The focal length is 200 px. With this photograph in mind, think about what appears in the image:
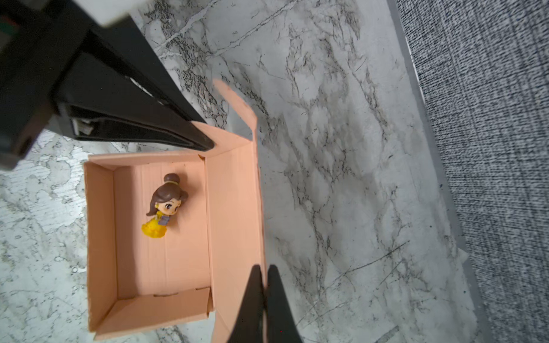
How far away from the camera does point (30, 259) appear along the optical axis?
20.2cm

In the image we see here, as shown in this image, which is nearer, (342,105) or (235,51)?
(235,51)

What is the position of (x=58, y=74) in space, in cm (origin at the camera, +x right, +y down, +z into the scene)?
(-7.9, -3.3, 6.9)

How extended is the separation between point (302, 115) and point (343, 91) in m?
0.07

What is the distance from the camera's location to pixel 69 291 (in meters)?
0.21

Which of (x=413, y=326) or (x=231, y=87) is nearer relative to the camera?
(x=231, y=87)

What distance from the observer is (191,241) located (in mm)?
223

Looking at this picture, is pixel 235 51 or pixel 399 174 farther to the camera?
pixel 399 174

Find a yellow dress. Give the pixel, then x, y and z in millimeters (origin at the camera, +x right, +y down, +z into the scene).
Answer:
[154, 229], at (-116, 52, 193)

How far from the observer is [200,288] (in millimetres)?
223

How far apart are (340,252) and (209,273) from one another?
0.17 meters

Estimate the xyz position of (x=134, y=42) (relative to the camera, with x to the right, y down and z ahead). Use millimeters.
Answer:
(-67, -57, 91)

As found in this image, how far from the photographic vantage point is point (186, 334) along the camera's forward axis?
9.21 inches

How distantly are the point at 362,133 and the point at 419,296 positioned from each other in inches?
9.04

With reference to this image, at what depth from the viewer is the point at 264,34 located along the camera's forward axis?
257mm

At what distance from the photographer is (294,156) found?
26.3 centimetres

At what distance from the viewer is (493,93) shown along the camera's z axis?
0.25m

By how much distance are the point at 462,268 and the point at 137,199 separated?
452mm
